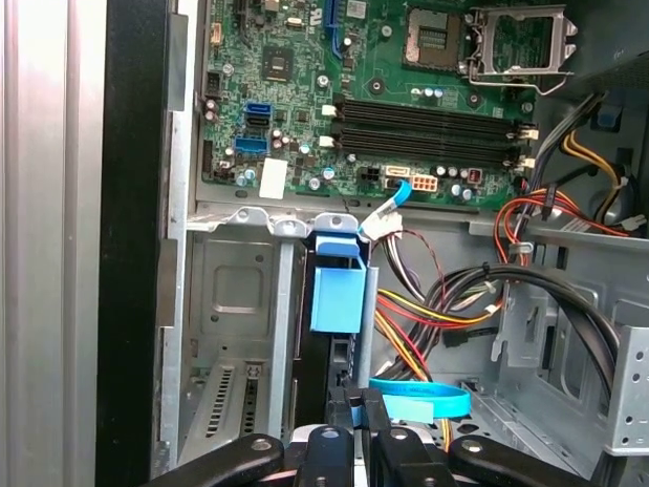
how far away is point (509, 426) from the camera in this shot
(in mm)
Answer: 270 mm.
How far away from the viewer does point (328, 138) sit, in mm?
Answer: 279 mm.
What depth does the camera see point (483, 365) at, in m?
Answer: 0.348 m.
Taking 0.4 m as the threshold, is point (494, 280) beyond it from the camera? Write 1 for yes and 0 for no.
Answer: 0
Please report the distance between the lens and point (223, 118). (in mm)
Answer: 286 mm.
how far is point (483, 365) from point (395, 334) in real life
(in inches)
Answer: 5.2 in.
